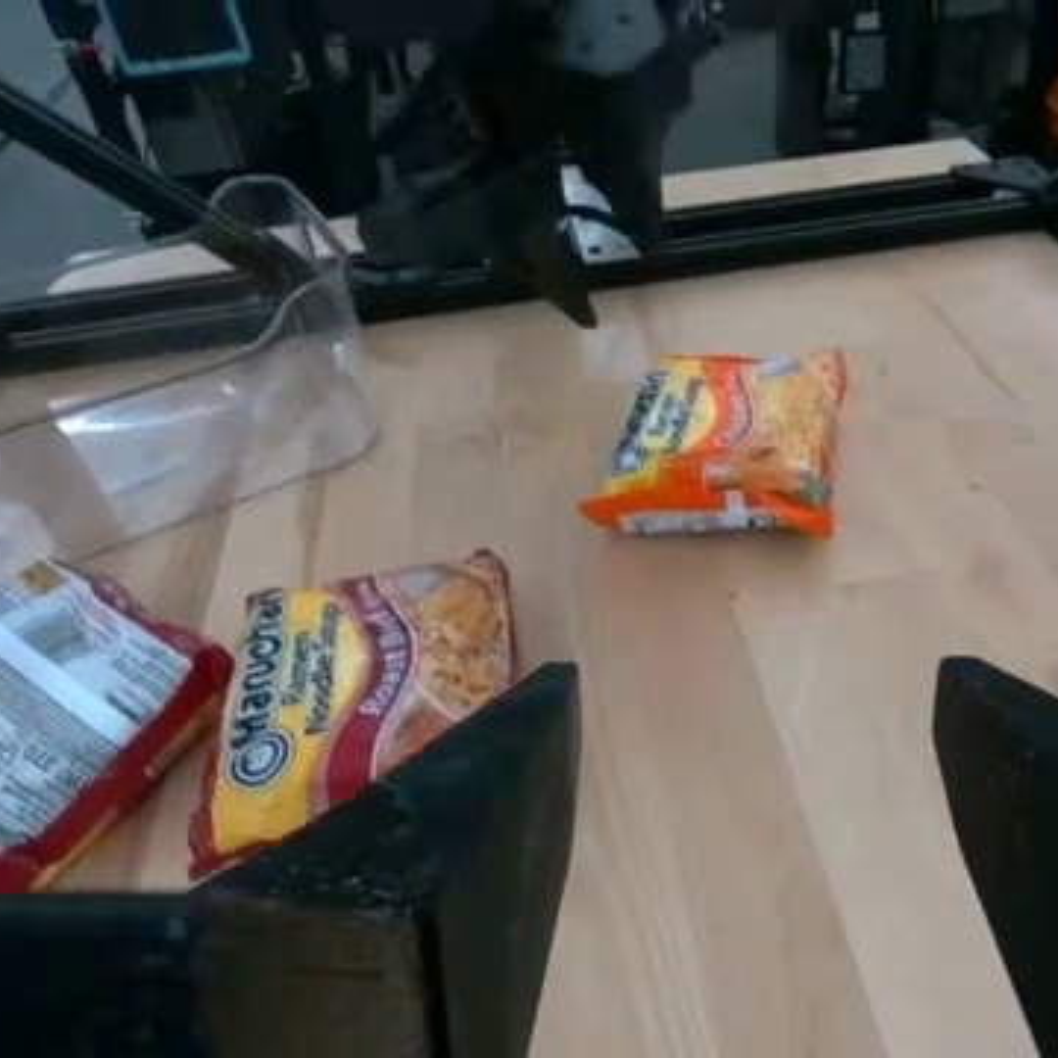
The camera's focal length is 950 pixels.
To slide the orange Maruchan noodle packet at 727,442 away from the centre of the photo, which side of it should you push on, right or left? left
In photo terms, if a rope tied to the orange Maruchan noodle packet at 727,442 is pulled leftwards, does the orange Maruchan noodle packet at 727,442 move away from the centre or toward the centre? toward the centre
